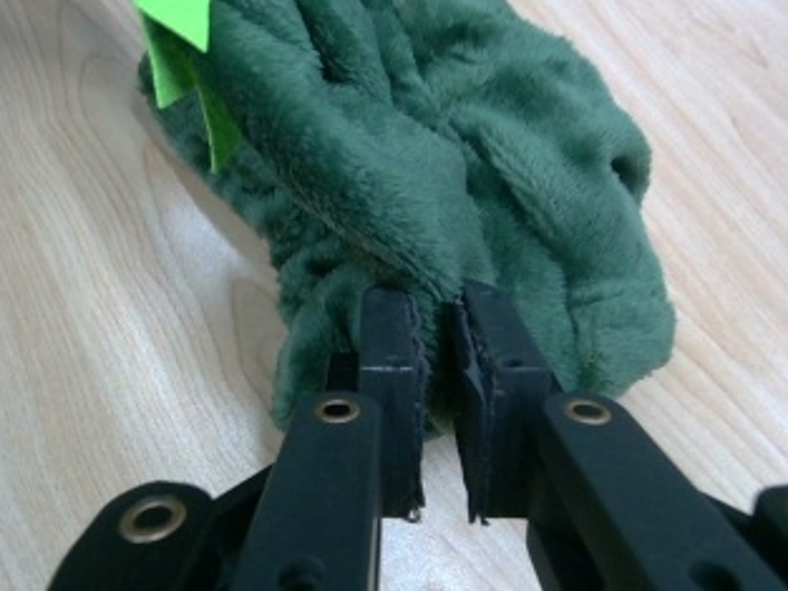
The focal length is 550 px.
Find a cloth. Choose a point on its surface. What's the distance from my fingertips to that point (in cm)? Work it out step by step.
Where the fingertips would meet: pixel (427, 320), depth ~ 11.2 cm
Cloth: pixel (434, 167), depth ~ 10.6 cm
Ahead = object depth - fingertip depth = 10.6 - 11.2 = -0.6 cm
Right of the fingertips ~ 0.1 cm
Down from the fingertips ~ -3.0 cm
Distance = sqrt(ahead**2 + right**2 + down**2) = sqrt((-0.6)**2 + 0.1**2 + (-3.0)**2) = 3.1 cm
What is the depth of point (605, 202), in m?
0.12
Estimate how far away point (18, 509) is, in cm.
12.4
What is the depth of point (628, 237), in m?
0.12
